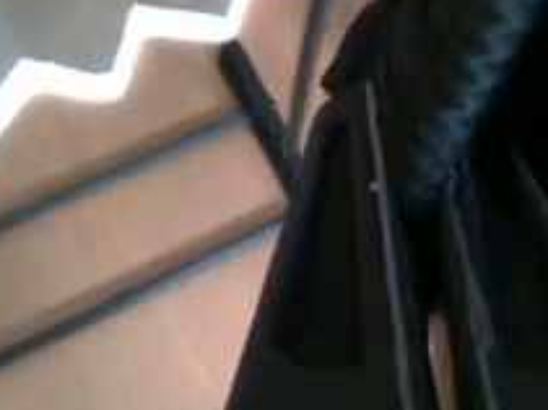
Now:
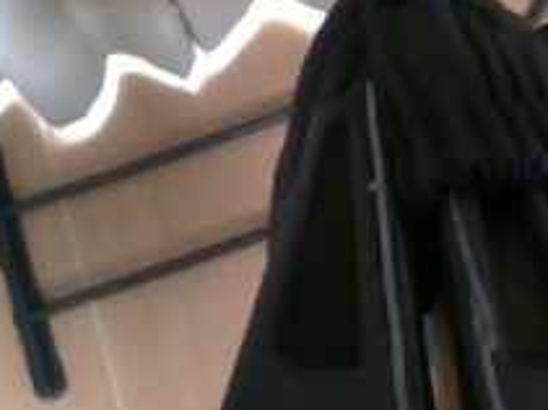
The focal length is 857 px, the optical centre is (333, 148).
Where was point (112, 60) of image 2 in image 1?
out of view
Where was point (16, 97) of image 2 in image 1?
out of view
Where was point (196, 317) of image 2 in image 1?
out of view
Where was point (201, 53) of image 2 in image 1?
out of view
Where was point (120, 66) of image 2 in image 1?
out of view
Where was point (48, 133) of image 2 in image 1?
out of view
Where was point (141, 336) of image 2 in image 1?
out of view
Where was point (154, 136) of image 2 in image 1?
out of view
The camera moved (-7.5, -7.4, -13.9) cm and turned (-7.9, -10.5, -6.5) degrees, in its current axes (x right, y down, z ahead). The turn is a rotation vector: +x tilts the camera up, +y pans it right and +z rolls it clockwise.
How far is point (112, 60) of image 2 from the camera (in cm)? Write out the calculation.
In image 1: out of view, so can't triangulate
Depth by eye ≈ 137.8 cm
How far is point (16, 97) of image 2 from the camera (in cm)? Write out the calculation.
In image 1: out of view, so can't triangulate
Depth by eye ≈ 137.2 cm
